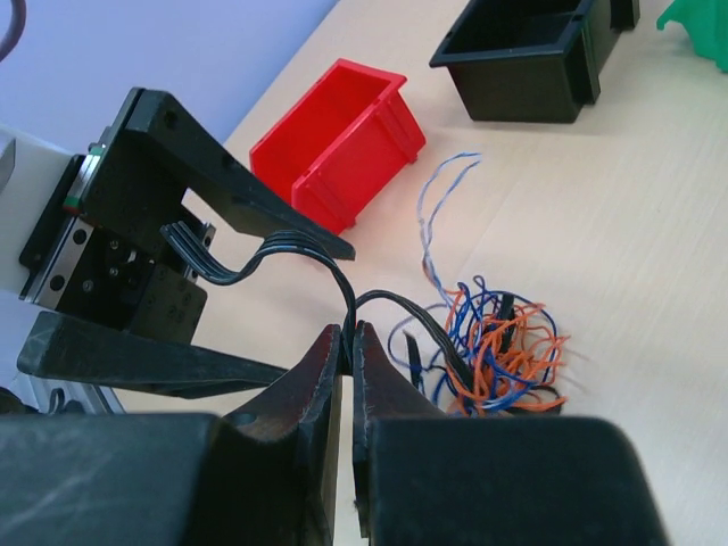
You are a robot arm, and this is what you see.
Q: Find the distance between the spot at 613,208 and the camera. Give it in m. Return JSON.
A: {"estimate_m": 0.314}
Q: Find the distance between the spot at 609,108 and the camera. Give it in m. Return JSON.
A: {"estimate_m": 0.360}
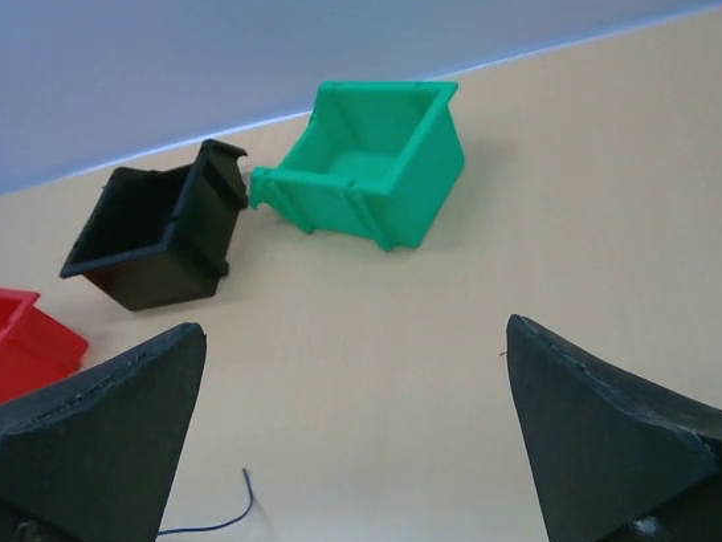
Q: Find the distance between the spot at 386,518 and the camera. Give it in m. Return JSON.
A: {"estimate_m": 0.304}
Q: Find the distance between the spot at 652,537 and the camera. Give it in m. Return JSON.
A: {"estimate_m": 0.072}
